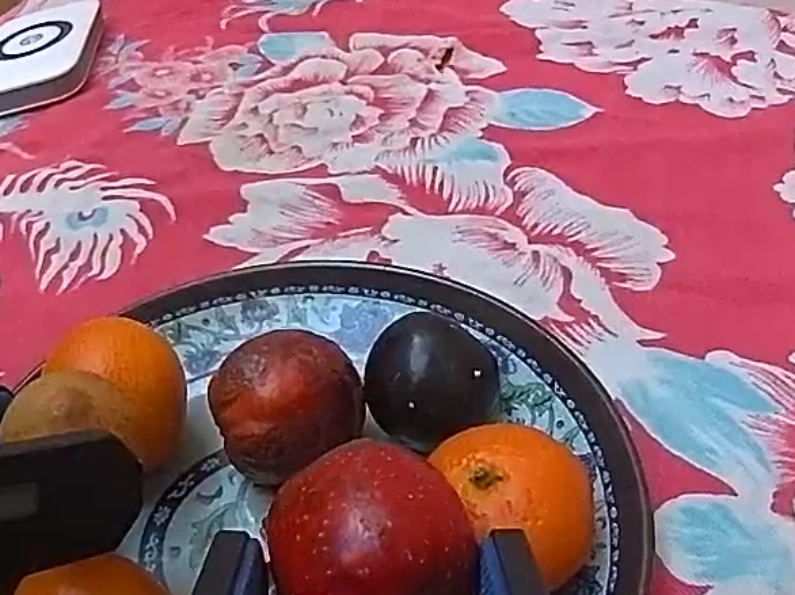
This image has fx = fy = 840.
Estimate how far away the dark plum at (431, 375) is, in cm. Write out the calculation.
Physical size: about 2.7 cm
Opposite edges: (368, 407), (486, 348)
Size in pixels = sqrt((486 - 368)^2 + (407 - 348)^2) = 132 px
Distance from the camera = focal length * physical size / size in pixels = 840 * 2.7 / 132 = 17.2 cm
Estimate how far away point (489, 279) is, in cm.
22.8
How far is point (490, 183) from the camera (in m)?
0.260
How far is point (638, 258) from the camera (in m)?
0.228
